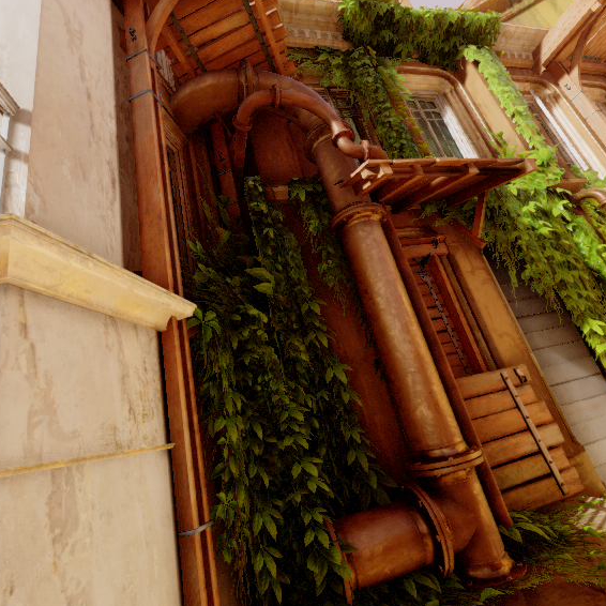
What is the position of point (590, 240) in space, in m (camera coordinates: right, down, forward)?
(4.87, -1.07, 5.96)

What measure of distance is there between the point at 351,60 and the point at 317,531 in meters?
8.05

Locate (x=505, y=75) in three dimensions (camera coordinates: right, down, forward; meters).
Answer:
(4.35, -4.89, 7.40)

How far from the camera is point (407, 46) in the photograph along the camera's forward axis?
23.9 ft

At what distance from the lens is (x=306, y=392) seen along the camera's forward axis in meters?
3.54

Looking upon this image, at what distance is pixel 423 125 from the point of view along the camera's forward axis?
7.47m

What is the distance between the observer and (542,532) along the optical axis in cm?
318

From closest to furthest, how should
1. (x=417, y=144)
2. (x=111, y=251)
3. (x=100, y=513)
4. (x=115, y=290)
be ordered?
1. (x=100, y=513)
2. (x=115, y=290)
3. (x=111, y=251)
4. (x=417, y=144)

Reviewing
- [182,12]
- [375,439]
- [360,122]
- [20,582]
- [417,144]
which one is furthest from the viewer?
[360,122]

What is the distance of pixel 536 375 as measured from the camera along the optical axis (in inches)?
194

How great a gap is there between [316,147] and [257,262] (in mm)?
1780

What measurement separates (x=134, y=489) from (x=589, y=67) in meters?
13.3

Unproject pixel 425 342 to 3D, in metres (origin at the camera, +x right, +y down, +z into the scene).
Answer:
(1.30, 0.42, 3.72)

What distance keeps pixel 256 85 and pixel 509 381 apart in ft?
17.4

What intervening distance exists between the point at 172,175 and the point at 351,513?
467 centimetres

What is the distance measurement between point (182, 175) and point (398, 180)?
2.99 m

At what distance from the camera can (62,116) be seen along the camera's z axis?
7.09 ft

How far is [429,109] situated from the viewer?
7.69 m

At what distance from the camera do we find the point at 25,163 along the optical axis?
179cm

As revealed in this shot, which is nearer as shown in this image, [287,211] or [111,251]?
[111,251]

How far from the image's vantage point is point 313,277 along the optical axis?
171 inches

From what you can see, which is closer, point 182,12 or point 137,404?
point 137,404

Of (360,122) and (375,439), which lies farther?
(360,122)
